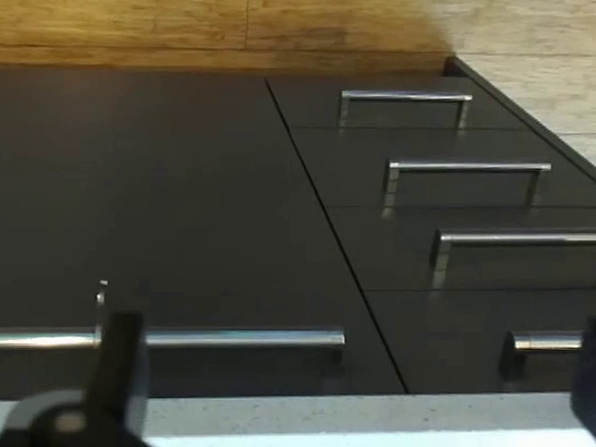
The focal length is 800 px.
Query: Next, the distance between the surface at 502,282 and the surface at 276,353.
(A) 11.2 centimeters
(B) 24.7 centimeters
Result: B
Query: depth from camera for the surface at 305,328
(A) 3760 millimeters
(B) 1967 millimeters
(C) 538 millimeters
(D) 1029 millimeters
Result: C
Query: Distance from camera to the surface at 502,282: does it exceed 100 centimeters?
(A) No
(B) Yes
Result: A
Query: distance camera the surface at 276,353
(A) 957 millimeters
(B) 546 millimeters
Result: B
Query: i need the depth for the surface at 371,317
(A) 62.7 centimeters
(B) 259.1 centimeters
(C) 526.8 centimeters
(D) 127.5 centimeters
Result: A
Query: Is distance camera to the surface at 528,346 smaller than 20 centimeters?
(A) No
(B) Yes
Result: A
